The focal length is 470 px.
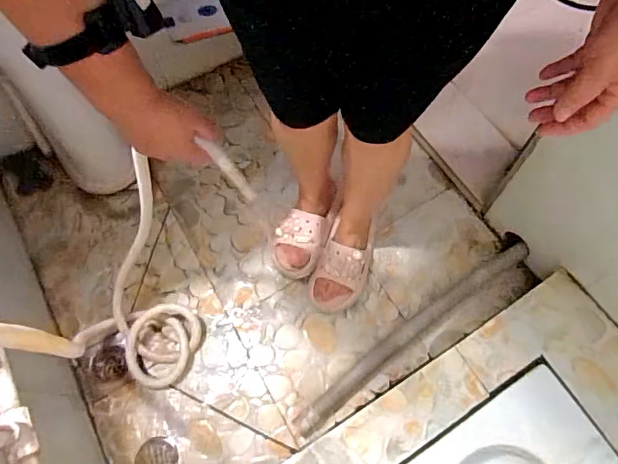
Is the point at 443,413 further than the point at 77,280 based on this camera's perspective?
No

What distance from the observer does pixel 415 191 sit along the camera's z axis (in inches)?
41.75

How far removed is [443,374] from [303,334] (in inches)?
11.16

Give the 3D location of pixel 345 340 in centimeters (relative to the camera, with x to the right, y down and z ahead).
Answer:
(7.3, 21.3, 94.0)

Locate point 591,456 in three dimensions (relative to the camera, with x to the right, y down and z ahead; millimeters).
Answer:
(445, 351, 742)

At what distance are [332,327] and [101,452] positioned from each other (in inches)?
18.45

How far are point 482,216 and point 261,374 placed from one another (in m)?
0.565

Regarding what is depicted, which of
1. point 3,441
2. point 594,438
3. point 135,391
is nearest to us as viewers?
point 3,441

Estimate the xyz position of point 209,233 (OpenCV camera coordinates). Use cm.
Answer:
(-21.5, 0.2, 103.2)

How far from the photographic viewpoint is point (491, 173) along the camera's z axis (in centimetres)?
101.7

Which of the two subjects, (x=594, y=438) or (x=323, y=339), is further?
(x=323, y=339)

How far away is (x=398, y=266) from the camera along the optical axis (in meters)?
0.984

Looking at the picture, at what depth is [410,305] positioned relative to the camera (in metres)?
0.950

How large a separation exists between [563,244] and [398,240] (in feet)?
1.146

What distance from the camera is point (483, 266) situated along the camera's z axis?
966 mm

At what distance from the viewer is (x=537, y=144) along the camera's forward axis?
76.0cm

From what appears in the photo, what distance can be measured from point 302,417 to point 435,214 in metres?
0.505

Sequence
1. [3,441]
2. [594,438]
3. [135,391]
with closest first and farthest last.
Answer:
[3,441], [594,438], [135,391]

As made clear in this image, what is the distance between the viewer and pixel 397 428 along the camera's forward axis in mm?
772

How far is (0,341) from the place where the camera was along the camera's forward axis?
0.382 meters

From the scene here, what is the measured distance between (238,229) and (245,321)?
202mm

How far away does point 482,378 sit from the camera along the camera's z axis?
2.628 feet

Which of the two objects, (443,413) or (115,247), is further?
(115,247)
